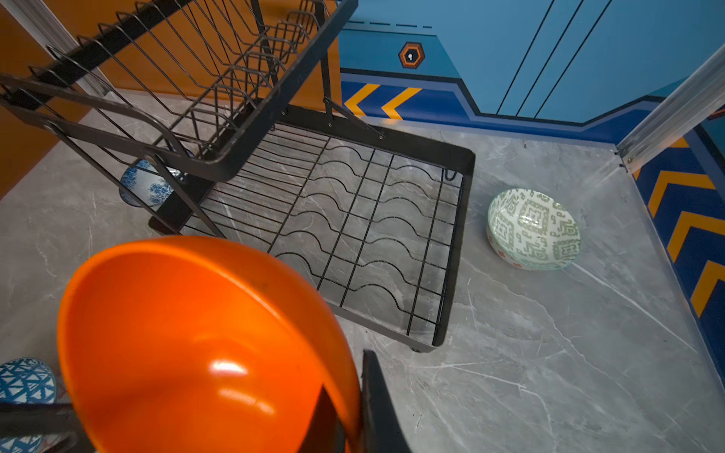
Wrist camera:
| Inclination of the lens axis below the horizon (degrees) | 61° |
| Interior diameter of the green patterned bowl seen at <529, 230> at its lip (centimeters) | 10.9 centimetres |
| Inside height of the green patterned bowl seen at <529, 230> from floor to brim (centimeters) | 4.5 centimetres |
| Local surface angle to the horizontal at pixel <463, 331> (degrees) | 0° |
